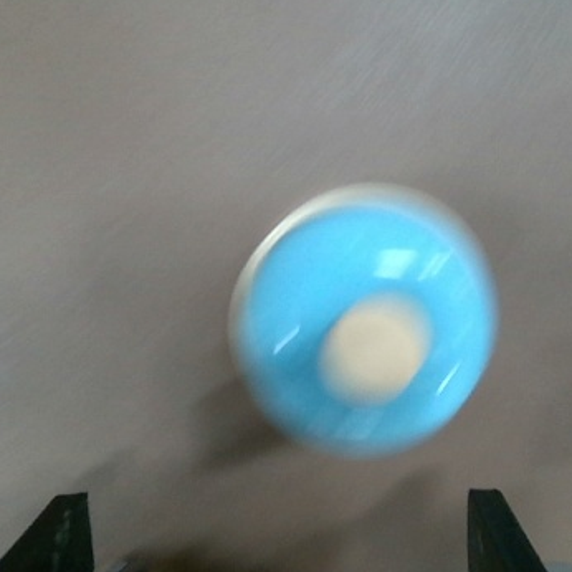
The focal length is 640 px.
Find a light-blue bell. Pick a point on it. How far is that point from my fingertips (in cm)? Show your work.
Where the fingertips would meet: pixel (278, 503), depth ≈ 16.4 cm
Light-blue bell: pixel (362, 313), depth ≈ 12.9 cm
Forward = object depth - fingertip depth = 12.9 - 16.4 = -3.5 cm
Right of the fingertips ≈ 1.9 cm
Down from the fingertips ≈ -5.1 cm
Distance = sqrt(forward^2 + right^2 + down^2) = sqrt((-3.5)^2 + 1.9^2 + (-5.1)^2) = 6.5 cm
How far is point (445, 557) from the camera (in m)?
0.181
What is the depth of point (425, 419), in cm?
13.7
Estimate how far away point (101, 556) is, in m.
0.182
